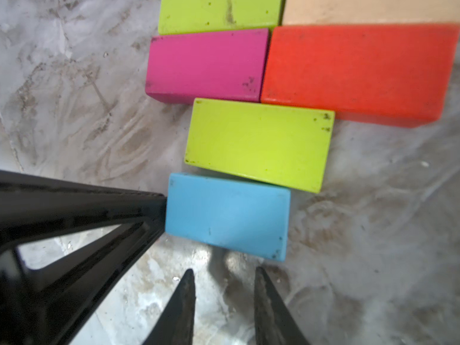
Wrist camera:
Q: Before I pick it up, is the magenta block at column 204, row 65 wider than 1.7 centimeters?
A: Yes.
